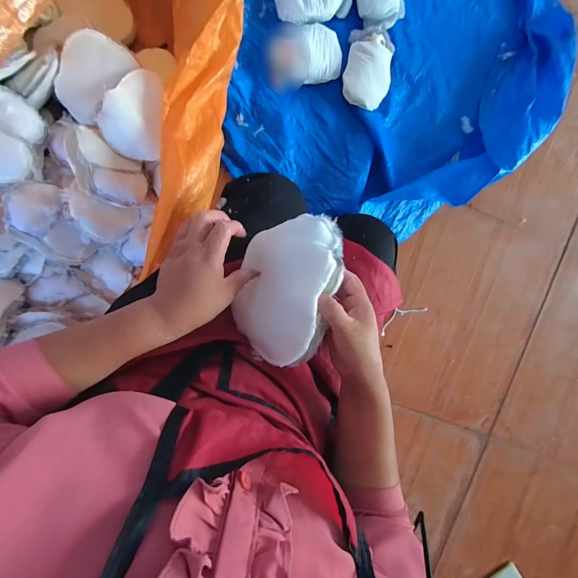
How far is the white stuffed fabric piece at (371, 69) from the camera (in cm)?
76.1
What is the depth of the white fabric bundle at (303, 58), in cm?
74.0
